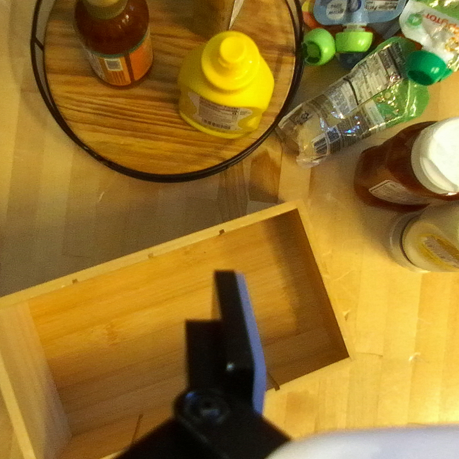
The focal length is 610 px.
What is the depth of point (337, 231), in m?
0.570
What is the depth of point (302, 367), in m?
0.523
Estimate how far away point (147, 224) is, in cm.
57.4
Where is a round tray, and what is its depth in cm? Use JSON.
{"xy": [125, 125], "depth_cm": 55.2}
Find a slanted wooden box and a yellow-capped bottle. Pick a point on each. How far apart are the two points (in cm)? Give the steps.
Slanted wooden box: at (86, 332), depth: about 56.2 cm
Yellow-capped bottle: at (226, 79), depth: about 41.3 cm
Gap in the image plane: about 22.3 cm
Depth gap = 56.2 - 41.3 = 14.9 cm
Total distance = sqrt(gap in the image plane^2 + depth gap^2) = sqrt(22.3^2 + 14.9^2) = 26.8 cm
